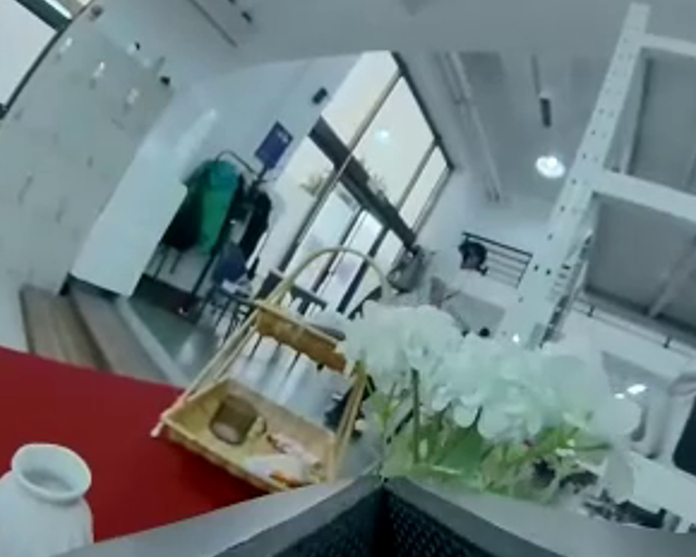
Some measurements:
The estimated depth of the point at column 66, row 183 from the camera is 2.17 m.
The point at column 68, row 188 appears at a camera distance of 2.19 m.
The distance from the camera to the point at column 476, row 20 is 1.68 m.
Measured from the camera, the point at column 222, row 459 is 0.37 m away.
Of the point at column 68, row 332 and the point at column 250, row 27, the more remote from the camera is the point at column 250, row 27.
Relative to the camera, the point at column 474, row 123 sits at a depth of 5.57 m.
